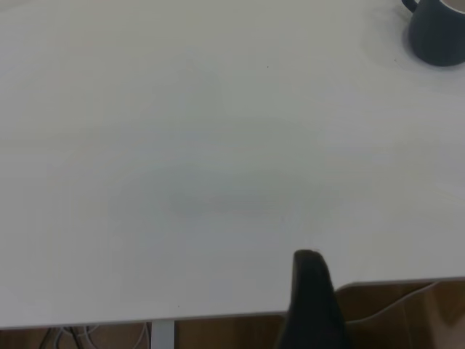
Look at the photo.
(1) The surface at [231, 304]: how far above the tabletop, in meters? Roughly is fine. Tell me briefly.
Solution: It's 0.00 metres up.
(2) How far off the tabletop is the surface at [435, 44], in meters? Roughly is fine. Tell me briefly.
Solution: Its height is 0.03 metres.
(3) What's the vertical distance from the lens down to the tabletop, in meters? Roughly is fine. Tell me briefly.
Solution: It's 0.46 metres up.
